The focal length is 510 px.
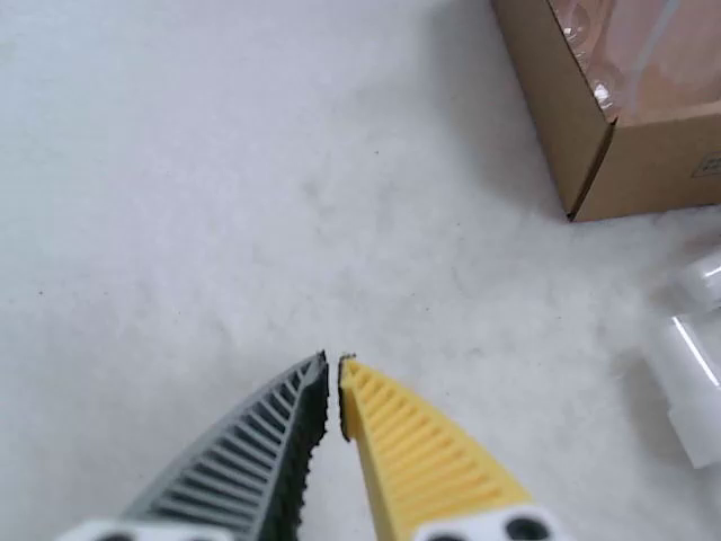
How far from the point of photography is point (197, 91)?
0.278 m

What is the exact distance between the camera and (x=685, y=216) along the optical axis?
201 millimetres

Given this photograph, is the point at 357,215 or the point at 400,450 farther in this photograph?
the point at 357,215

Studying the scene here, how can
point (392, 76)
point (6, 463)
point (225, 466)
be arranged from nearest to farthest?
point (225, 466) → point (6, 463) → point (392, 76)

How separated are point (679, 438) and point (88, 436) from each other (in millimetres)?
206

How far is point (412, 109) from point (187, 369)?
15.8 cm

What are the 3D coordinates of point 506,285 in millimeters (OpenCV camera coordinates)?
(57, 5, 199)

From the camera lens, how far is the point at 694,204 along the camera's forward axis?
0.678 ft

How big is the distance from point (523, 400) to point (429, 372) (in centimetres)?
3.4

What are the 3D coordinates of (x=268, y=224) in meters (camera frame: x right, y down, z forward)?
(-0.041, -0.022, 0.225)

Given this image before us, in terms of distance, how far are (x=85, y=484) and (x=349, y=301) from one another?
0.114m

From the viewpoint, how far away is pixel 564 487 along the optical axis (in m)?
0.165

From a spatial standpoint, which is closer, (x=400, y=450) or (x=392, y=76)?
(x=400, y=450)

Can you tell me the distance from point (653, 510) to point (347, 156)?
0.182m

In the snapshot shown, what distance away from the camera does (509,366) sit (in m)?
0.185

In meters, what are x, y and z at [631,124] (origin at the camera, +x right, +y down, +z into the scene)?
(0.086, -0.047, 0.162)

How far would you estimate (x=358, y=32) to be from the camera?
0.284 metres

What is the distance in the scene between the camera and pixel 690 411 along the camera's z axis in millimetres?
165

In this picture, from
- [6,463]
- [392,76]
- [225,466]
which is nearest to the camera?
[225,466]

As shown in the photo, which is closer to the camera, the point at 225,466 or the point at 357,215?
the point at 225,466

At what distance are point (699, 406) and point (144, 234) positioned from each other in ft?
0.738

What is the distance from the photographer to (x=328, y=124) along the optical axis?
252 mm

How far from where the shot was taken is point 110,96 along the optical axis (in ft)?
0.938
